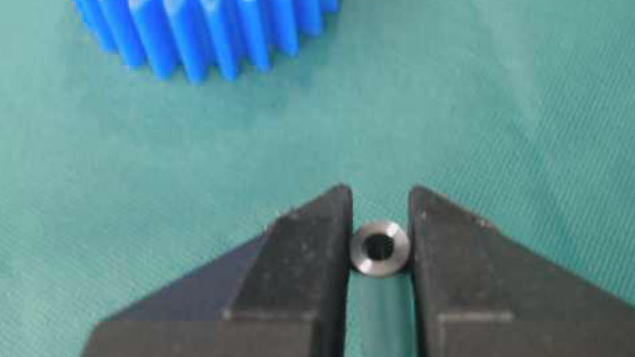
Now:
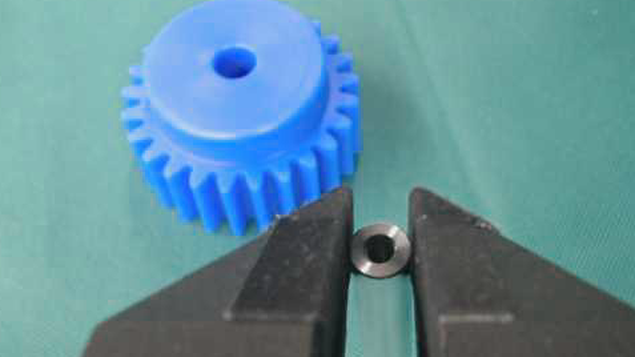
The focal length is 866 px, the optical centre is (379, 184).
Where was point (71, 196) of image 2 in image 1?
out of view
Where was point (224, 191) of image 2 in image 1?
[172, 13]
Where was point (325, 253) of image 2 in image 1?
on the gripper
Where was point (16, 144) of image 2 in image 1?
out of view
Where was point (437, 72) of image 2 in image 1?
out of view
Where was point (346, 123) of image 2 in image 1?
out of view
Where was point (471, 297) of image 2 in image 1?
on the gripper
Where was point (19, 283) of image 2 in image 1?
out of view
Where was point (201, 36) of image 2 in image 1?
out of view
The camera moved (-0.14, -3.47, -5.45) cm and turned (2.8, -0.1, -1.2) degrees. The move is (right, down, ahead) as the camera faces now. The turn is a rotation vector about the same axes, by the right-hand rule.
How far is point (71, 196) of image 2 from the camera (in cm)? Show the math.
Match in image 1: out of view, so can't triangulate
Estimated depth ≈ 30.0 cm
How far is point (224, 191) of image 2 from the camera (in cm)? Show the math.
Match in image 1: (172, 13)
Lens distortion: small
Without the rotation = (172, 13) rotated by (-2.8, 0.1, 1.2) degrees = (179, 52)
Parallax in y = 52 − 191 = -139 px
Pixels from centre = 52 − 184 = -132 px
Depth = (focal length × move down − pixels from centre × move ahead) / parallax = (866 × (-3.47) − (-132) × (-5.45)) / (-139) = (-3005.02 − 719.4) / (-139) = -3724.42 / (-139) = 26.8 cm
